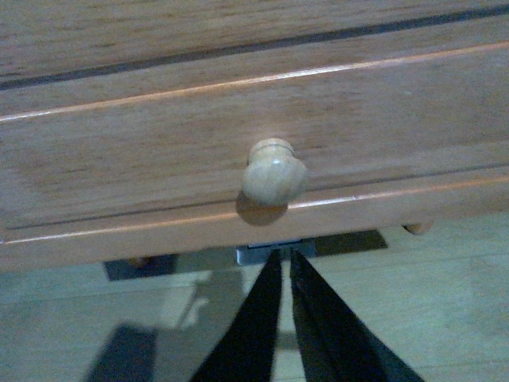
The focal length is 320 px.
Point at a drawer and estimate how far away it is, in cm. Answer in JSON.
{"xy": [121, 159], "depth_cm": 12.1}
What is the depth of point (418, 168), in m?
0.139
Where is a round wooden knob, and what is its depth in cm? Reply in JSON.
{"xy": [274, 179], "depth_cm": 11.3}
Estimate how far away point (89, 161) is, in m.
0.121
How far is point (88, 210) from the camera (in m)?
0.140
